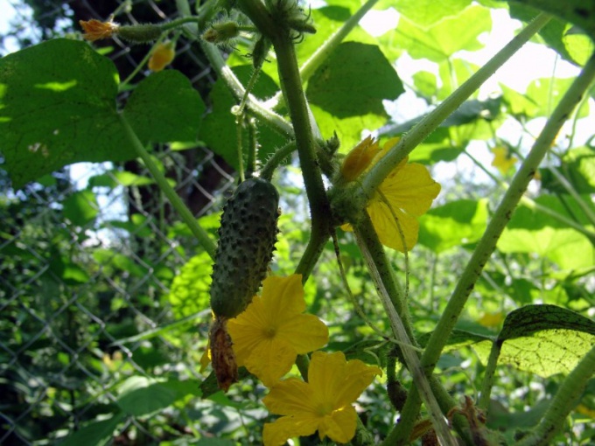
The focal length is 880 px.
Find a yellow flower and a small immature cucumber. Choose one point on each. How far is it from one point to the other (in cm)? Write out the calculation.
Yellow flower: pixel (401, 203), depth ≈ 40.1 cm
Small immature cucumber: pixel (244, 246), depth ≈ 35.7 cm
Difference across the image ≈ 7.2 cm
Depth difference = 40.1 - 35.7 = 4.4 cm
Total distance = sqrt(difference across the image^2 + depth difference^2) = sqrt(7.2^2 + 4.4^2) = 8.4 cm
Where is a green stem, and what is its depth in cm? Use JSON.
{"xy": [443, 111], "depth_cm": 36.8}
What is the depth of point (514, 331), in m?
0.386
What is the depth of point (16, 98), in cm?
51.9
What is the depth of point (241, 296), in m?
0.345
